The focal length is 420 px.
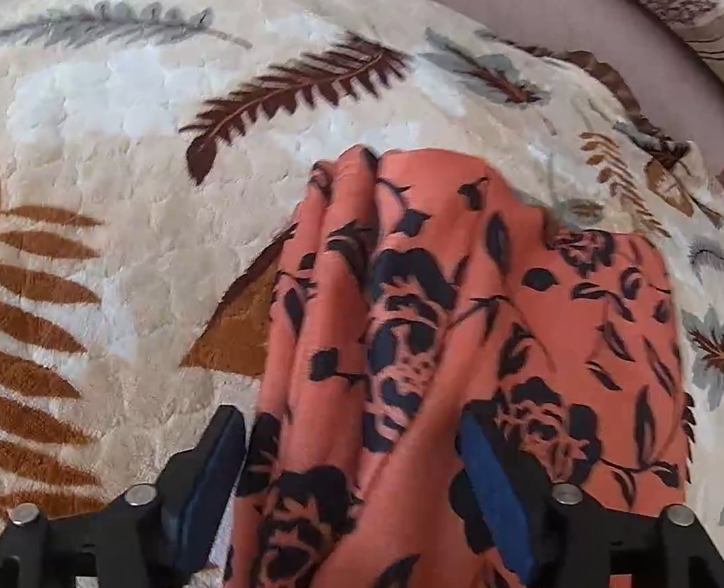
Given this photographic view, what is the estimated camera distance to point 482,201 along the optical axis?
6.04 inches

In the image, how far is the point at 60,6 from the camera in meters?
0.186

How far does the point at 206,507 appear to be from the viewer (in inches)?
3.06

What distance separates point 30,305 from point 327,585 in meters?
0.136

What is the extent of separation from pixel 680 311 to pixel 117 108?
0.482m

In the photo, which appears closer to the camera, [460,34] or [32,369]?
[32,369]

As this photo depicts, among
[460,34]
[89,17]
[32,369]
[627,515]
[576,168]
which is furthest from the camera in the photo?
[460,34]

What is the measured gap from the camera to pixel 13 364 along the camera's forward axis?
0.345 feet

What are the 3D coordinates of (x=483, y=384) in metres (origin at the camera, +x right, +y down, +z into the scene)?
(0.038, 0.028, 0.126)

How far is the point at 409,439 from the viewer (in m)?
0.110

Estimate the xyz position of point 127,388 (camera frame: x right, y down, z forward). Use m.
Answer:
(-0.080, 0.032, 0.124)

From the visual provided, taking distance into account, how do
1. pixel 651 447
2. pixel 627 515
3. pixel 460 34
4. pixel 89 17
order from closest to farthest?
pixel 627 515
pixel 651 447
pixel 89 17
pixel 460 34

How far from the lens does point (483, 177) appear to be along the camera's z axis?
6.32 inches

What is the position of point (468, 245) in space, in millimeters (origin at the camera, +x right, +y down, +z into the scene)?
(38, -17, 143)

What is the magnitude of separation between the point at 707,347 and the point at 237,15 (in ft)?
1.745

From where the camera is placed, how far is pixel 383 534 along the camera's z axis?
0.096 m

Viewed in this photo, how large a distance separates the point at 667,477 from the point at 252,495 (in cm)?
18.3

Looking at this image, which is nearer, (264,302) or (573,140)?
(264,302)

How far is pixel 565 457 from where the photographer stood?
132 millimetres

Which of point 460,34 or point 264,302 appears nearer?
point 264,302

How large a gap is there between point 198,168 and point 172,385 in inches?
4.02

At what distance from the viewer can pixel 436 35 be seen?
0.351 meters
